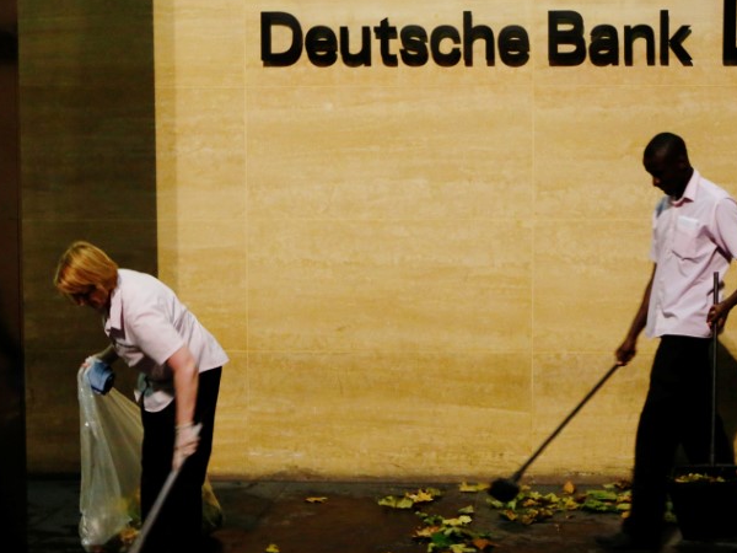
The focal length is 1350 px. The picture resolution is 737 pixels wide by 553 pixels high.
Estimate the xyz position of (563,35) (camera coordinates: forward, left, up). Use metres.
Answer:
(7.36, -1.06, 1.32)

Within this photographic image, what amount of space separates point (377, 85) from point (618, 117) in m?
1.33

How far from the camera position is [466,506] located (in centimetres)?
695

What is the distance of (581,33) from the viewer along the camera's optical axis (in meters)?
7.35

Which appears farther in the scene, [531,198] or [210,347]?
[531,198]

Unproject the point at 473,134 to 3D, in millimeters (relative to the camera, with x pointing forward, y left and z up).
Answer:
(7442, -580, 783)

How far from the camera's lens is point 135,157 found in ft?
24.8

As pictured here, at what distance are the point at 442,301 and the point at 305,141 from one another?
46.2 inches

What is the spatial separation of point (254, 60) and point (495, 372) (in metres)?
2.19

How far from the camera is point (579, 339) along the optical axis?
7.43m

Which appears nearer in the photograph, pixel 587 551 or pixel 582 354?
pixel 587 551

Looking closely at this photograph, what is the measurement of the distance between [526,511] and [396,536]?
2.55 feet

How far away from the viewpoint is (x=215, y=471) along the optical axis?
7.65 meters

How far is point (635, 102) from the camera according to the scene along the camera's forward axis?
7.37 m

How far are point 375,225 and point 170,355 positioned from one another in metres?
2.38

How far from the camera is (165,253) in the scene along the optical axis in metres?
7.58

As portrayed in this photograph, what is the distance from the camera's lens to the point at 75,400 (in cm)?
769

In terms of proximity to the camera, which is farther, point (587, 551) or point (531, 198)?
point (531, 198)

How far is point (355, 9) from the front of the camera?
294 inches

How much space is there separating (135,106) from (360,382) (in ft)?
6.54

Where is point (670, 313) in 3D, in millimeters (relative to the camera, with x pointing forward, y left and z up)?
(6186, -1389, -173)
